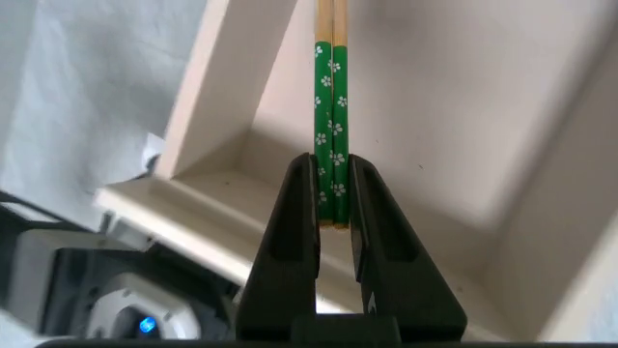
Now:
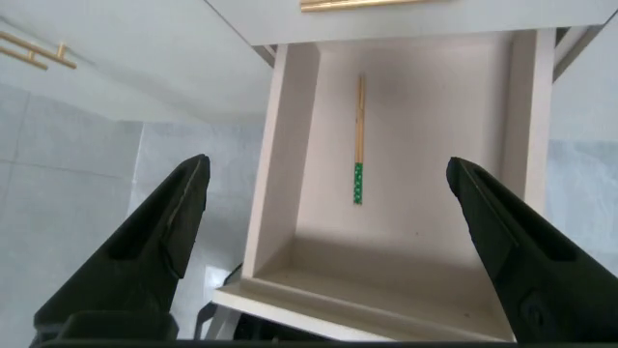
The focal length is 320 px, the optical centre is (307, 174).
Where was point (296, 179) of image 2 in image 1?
[271, 43]
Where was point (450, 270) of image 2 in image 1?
[447, 222]
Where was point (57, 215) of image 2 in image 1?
out of view
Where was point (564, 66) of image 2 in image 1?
out of view
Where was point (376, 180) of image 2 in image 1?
[386, 77]
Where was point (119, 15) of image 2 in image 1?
out of view
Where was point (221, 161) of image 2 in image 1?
[170, 5]
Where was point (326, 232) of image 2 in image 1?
[296, 134]
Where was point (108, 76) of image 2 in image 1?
out of view
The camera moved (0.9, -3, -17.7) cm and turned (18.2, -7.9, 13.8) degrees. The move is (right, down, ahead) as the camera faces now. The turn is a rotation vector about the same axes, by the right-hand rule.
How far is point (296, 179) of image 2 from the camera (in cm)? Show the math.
In image 1: (271, 43)
Lens distortion: small
Corrected for the turn = (271, 43) rotated by (-18.2, 7.9, -13.8) degrees = (300, 157)
Parallax in y = 157 - 179 = -22 px
Pixels from centre = 157 - 174 = -17 px
Depth = (focal length * move down - pixels from centre * move ahead) / parallax = (320 * (-3) - (-17) * (-17.7)) / (-22) = (-960 - 300.9) / (-22) = -1260.9 / (-22) = 57.3 cm
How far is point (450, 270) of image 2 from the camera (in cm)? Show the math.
In image 1: (447, 222)
Lens distortion: small
Corrected for the turn = (447, 222) rotated by (-18.2, 7.9, -13.8) degrees = (542, 294)
Parallax in x = 542 - 450 = 92 px
Pixels from centre = 542 - 307 = 235 px
Depth = (focal length * move right - pixels from centre * move ahead) / parallax = (320 * 0.9 - 235 * (-17.7)) / 92 = (288 - (-4159.5)) / 92 = 4447.5 / 92 = 48.3 cm
